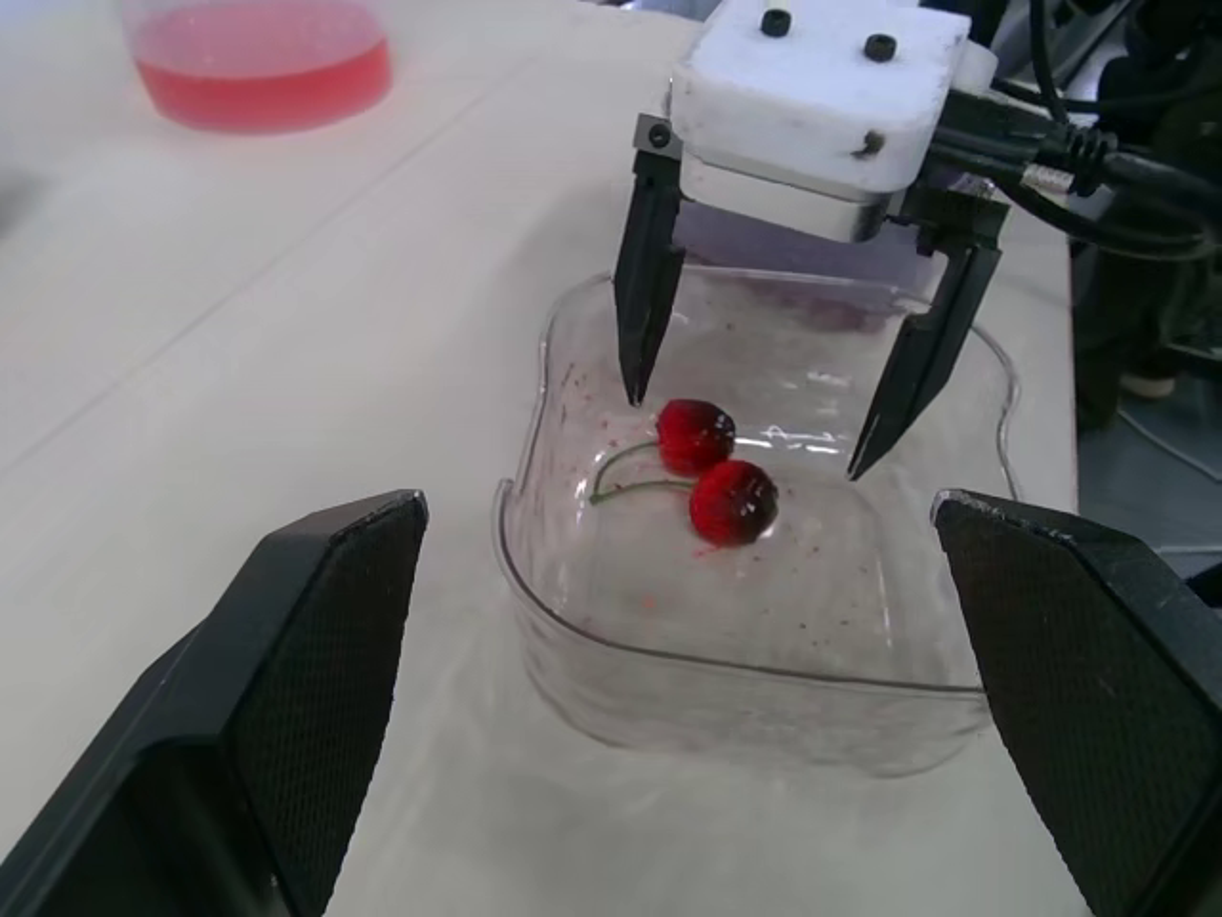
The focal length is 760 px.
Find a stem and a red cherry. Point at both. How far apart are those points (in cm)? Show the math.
Stem: at (642, 486), depth ~ 29.0 cm
Red cherry: at (732, 505), depth ~ 26.5 cm
Difference across the image ~ 3.1 cm
Depth difference = 29.0 - 26.5 = 2.5 cm
Total distance = sqrt(difference across the image**2 + depth difference**2) = sqrt(3.1**2 + 2.5**2) = 4.0 cm
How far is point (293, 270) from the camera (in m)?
0.38
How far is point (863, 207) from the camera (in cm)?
13.0
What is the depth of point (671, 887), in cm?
19.9
